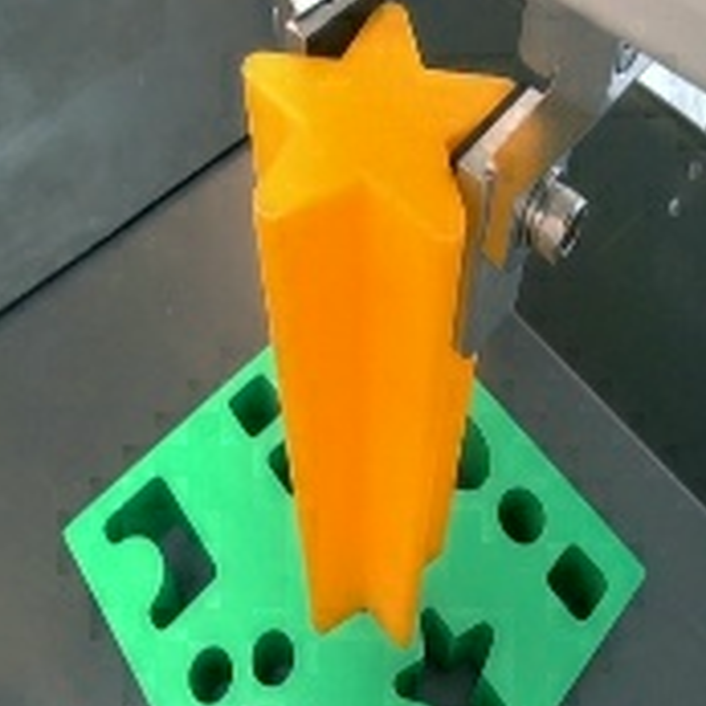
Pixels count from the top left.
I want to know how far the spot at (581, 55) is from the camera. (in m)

0.097 meters

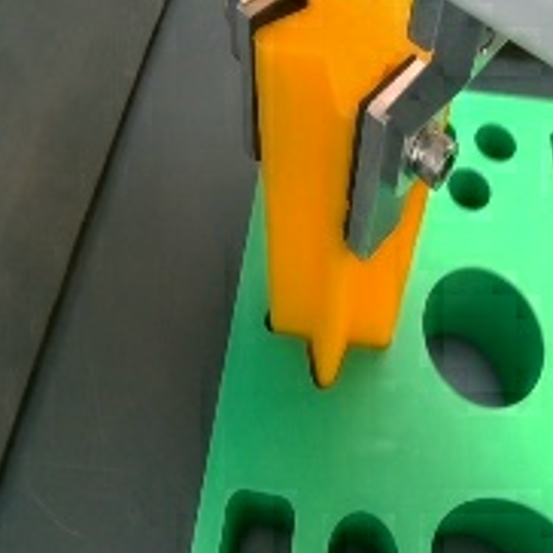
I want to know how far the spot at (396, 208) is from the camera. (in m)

0.132 meters

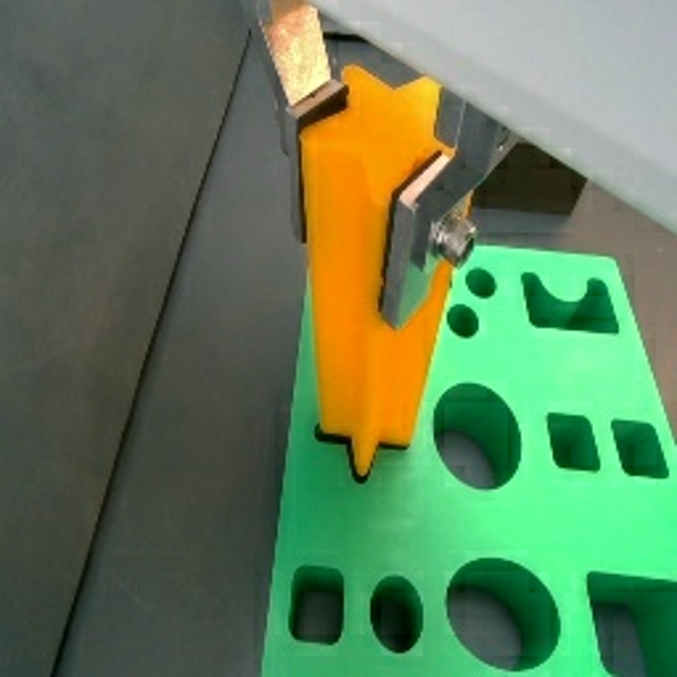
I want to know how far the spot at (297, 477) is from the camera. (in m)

0.238 meters

